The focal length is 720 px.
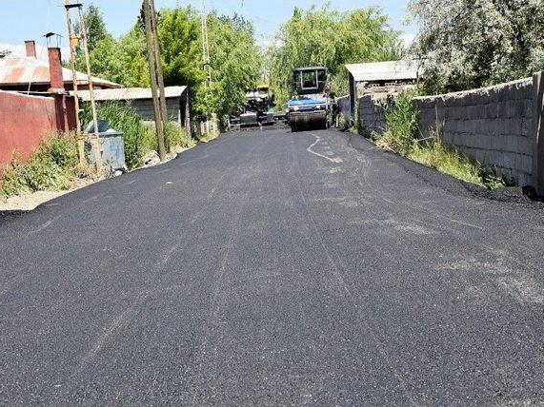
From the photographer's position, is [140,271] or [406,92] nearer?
[140,271]

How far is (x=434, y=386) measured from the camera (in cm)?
412

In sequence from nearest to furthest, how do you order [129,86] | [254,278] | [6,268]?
[254,278], [6,268], [129,86]

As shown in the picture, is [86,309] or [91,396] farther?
[86,309]

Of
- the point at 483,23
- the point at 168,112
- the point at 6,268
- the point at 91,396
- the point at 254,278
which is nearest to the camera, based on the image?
the point at 91,396

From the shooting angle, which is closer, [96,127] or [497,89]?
[497,89]

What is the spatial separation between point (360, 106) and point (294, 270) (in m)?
29.1

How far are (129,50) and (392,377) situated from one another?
187 ft

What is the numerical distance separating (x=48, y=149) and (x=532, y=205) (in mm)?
13732

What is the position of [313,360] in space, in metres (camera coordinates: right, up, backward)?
(0.27, -1.00, -4.61)

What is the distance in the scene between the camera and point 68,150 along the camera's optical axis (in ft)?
65.7

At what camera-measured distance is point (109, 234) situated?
9.94 metres

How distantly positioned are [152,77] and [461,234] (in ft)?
74.4

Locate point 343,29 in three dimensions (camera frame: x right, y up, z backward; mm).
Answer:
(6858, 16689, -69604)

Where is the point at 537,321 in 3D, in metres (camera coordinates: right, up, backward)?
(1.87, -0.84, -5.12)

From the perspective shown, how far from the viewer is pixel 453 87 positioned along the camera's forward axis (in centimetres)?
2271

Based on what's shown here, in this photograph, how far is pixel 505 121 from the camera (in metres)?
12.4

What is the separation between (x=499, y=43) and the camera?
20726mm

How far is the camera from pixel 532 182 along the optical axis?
427 inches

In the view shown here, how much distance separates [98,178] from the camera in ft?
68.4

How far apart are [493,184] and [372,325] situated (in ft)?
25.9

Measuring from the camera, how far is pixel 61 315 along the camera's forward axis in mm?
5982

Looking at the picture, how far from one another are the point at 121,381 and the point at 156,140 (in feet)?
88.8
